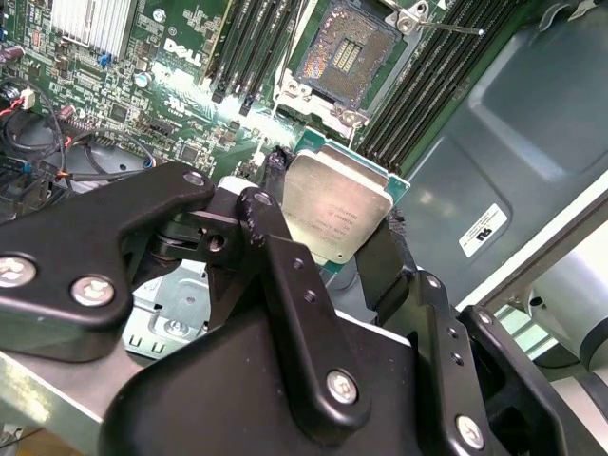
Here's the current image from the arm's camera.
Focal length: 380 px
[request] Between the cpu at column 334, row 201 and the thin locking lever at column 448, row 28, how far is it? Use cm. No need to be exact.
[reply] 17
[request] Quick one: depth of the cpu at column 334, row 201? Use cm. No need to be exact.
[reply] 14
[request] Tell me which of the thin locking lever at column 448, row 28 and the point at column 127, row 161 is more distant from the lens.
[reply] point at column 127, row 161
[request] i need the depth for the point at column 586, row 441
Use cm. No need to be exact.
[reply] 9
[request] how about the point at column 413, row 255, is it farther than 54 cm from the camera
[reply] Nope
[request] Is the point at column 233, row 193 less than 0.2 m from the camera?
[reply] Yep
